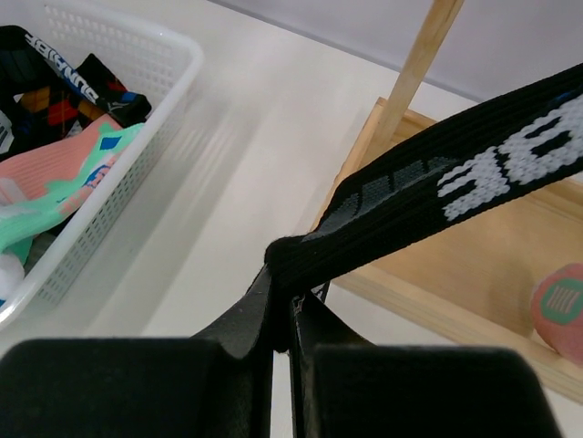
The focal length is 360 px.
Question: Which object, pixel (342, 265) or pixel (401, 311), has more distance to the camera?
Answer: pixel (401, 311)

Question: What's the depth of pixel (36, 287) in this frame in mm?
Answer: 256 mm

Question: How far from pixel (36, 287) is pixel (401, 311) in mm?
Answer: 321 mm

